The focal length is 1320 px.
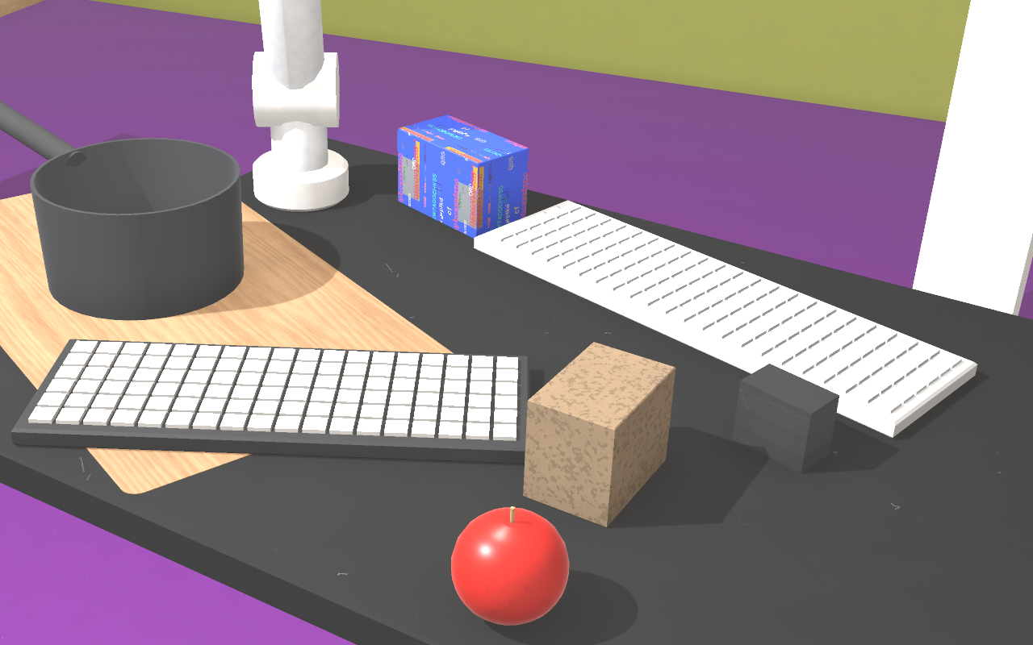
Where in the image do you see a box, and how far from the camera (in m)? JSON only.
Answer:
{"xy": [462, 175], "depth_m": 1.224}

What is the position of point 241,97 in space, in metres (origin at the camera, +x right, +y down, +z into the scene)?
(-0.829, -0.678, 3.975)

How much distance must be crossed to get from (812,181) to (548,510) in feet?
9.323

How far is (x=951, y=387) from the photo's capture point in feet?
3.333

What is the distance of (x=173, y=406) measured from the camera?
0.935m

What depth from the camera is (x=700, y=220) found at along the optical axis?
330.0cm

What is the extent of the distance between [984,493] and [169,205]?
0.740 m

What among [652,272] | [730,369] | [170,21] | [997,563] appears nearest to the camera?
[997,563]

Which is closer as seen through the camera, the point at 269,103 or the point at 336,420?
the point at 336,420

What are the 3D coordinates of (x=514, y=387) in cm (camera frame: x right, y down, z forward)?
(-0.1, 4.8, 97.5)

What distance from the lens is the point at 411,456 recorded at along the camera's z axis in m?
0.914

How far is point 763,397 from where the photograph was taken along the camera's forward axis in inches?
36.34

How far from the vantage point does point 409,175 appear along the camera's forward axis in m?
1.284

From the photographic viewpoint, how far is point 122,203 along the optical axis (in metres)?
1.194

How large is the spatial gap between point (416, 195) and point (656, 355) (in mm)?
345

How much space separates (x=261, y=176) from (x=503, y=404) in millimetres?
446

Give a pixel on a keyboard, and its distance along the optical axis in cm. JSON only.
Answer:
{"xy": [282, 401], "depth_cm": 95.1}

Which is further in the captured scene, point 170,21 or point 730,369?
point 170,21

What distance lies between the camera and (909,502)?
35.26 inches
